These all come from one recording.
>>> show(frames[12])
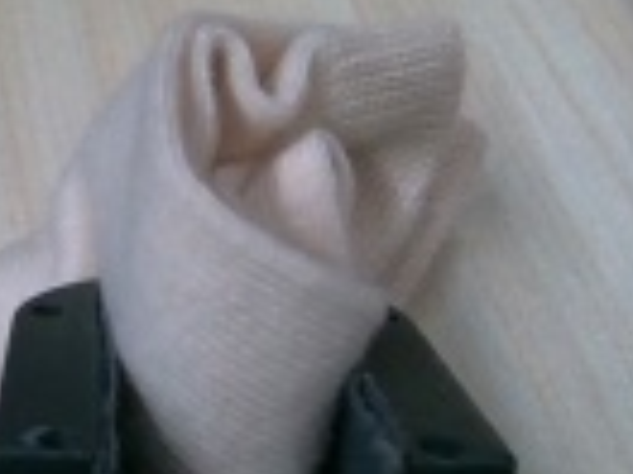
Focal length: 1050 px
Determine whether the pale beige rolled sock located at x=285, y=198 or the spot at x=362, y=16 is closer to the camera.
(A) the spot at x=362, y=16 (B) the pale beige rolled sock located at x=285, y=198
(B) the pale beige rolled sock located at x=285, y=198

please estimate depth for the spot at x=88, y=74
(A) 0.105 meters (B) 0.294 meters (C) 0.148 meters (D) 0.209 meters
(C) 0.148 meters

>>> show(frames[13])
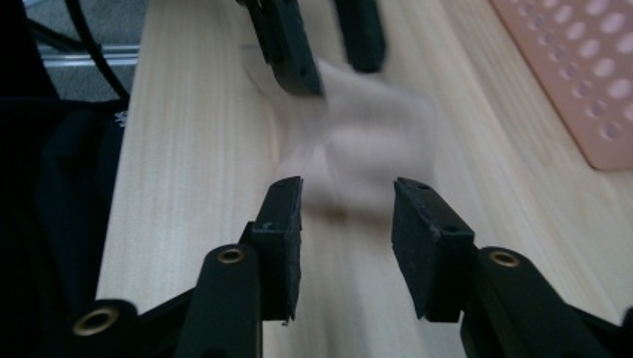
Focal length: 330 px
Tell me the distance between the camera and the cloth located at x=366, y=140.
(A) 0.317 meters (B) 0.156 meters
(B) 0.156 meters

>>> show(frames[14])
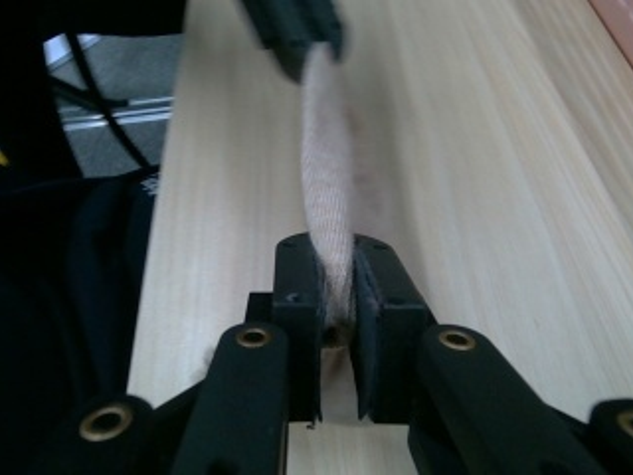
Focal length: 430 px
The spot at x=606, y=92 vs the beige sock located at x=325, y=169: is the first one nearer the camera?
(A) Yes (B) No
(B) No

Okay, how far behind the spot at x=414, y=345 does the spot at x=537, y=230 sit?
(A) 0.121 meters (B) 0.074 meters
(A) 0.121 meters

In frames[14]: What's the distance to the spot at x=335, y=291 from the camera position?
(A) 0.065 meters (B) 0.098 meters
(B) 0.098 meters

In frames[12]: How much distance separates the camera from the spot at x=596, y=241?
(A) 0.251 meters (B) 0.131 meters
(B) 0.131 meters

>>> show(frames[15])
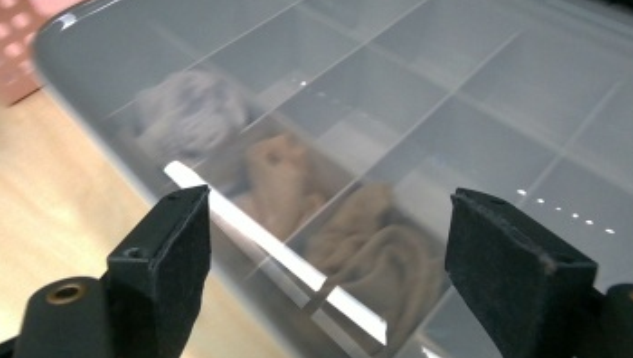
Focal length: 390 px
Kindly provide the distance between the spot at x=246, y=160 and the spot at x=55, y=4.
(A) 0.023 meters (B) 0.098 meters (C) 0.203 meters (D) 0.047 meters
(C) 0.203 meters

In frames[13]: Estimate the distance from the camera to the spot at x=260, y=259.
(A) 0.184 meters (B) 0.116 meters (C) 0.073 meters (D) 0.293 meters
(C) 0.073 meters

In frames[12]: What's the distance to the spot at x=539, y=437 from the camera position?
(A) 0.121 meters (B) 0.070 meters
(A) 0.121 meters

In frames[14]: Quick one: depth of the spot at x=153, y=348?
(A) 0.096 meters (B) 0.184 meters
(B) 0.184 meters

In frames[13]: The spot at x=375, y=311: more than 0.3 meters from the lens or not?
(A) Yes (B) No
(B) No

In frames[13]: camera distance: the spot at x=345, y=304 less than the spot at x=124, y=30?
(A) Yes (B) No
(A) Yes

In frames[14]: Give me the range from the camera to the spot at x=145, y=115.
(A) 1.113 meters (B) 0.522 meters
(A) 1.113 meters

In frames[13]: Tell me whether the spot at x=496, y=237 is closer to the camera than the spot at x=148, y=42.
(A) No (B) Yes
(B) Yes

